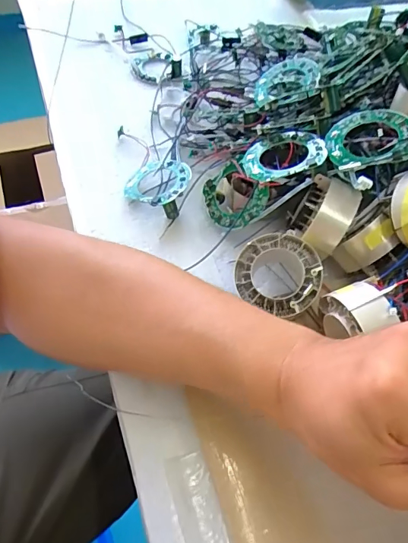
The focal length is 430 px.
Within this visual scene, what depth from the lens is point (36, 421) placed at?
0.462m

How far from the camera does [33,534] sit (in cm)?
41.3

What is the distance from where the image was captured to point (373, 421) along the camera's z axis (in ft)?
0.590

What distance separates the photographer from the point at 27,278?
298 mm

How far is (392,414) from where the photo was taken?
17.4 centimetres

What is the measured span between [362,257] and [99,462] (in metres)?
0.356

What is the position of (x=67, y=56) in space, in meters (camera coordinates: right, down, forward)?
(-0.176, -0.276, 0.560)

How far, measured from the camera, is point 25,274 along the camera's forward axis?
11.72 inches

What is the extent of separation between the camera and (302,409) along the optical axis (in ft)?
0.715

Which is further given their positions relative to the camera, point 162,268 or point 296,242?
point 296,242

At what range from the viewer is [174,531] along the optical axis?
26.9 cm

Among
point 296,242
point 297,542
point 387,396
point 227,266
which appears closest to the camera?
point 387,396

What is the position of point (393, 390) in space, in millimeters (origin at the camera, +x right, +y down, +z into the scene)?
(76, 48, 175)

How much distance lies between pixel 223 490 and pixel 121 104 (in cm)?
44.5

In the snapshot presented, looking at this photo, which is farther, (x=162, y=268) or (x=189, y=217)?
(x=189, y=217)

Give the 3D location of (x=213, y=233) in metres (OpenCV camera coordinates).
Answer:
(0.008, -0.036, 0.411)

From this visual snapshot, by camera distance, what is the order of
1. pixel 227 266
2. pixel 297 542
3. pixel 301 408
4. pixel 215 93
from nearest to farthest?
pixel 301 408, pixel 297 542, pixel 227 266, pixel 215 93

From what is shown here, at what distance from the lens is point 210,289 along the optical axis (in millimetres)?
287

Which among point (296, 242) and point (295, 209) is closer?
point (296, 242)

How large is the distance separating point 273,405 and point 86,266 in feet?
0.504

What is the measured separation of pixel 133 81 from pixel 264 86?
0.172 m

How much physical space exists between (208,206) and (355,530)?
280 millimetres

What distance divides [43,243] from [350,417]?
23.4 centimetres
